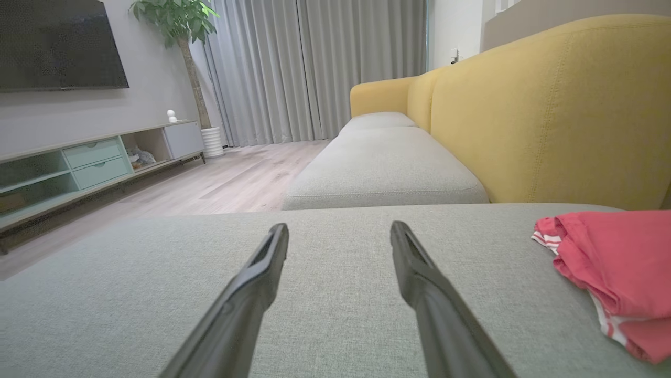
Point 135,297 or point 263,58: which one is farther away from the camera?
Answer:
Point 263,58.
Order point 438,50 and point 320,269 by distance to the camera: which is closest?
Answer:
Looks like point 320,269.
What's the distance from my viewpoint to point 261,163?
Answer:
2.64 m or so.
Need depth of point 129,29 from the camera.
Answer:
Around 2.39 m.
Estimate how far from the lens point 309,288 is.
Answer:
0.27 m.
